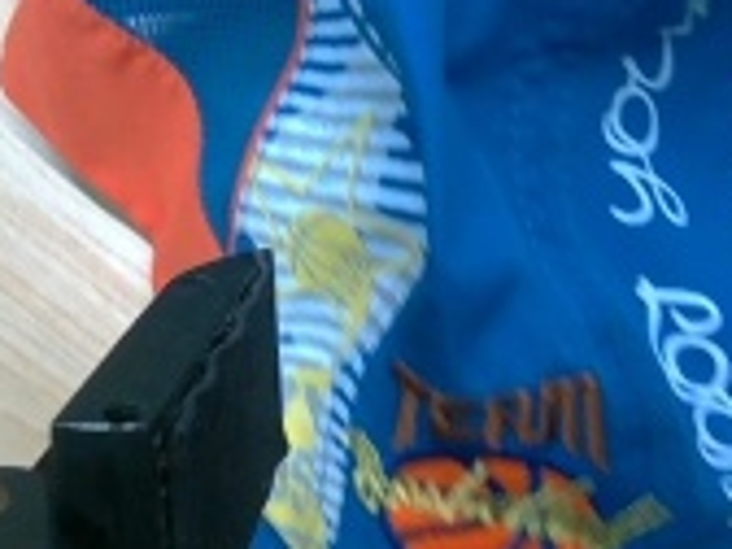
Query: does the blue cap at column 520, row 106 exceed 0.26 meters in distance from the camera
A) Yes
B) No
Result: B
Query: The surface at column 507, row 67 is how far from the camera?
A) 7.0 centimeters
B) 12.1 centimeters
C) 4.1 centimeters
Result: B
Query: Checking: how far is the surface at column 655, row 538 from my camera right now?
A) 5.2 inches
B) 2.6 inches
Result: A
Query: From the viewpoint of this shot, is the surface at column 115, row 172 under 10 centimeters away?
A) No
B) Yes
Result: A
